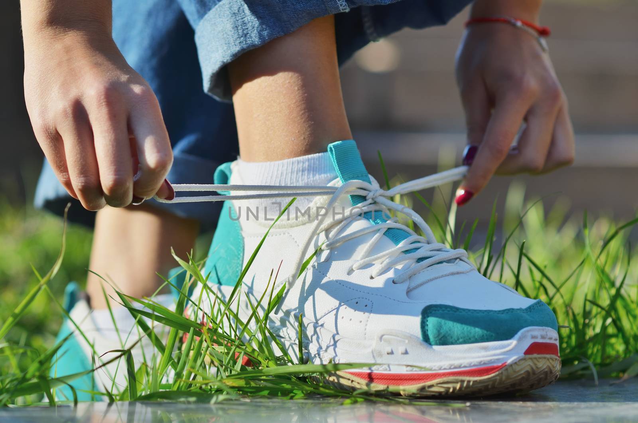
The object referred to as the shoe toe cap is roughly 3.2 in long.
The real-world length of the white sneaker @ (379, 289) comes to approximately 10.0 in.
